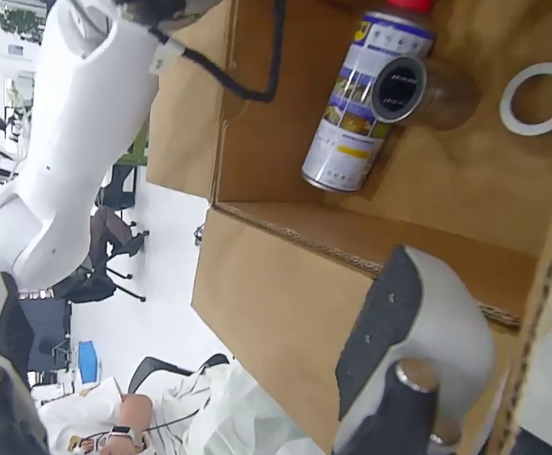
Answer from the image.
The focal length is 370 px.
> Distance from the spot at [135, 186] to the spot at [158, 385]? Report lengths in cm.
238.9 cm or so.
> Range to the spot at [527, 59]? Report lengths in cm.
It's about 30.7 cm away.
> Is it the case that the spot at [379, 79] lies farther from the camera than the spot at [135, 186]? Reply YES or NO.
NO
